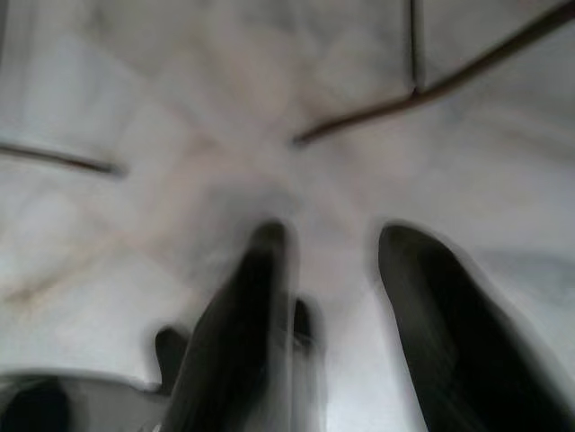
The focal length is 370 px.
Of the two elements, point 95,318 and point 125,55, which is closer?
point 95,318

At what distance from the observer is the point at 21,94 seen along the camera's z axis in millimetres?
873

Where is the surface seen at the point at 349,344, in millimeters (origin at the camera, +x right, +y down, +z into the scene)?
(105, 220, 609)

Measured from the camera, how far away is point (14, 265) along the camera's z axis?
767 millimetres

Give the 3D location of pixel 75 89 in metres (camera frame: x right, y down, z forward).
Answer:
(-0.501, -0.292, 0.854)

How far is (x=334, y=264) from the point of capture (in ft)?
2.06

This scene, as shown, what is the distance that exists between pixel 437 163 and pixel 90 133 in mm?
749

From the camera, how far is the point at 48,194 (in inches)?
31.54

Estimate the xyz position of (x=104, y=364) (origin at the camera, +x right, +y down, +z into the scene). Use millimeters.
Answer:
(-350, 290, 691)

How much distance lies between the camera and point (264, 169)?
687mm

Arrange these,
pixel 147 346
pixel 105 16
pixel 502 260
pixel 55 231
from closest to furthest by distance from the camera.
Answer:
pixel 502 260, pixel 147 346, pixel 55 231, pixel 105 16

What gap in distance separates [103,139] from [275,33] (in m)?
0.46

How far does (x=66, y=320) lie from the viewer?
71.8 cm

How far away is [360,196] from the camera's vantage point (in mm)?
635

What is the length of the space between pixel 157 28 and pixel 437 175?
0.71 meters

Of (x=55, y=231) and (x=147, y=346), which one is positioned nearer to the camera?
(x=147, y=346)

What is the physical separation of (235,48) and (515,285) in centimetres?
72.8

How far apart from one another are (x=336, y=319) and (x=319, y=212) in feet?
0.61

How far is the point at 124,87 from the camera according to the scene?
83.7 centimetres

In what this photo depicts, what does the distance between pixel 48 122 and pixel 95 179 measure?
8.40 inches

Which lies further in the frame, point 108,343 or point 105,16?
point 105,16

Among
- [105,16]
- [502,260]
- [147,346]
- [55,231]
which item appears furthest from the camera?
[105,16]

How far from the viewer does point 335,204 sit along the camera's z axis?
641 mm
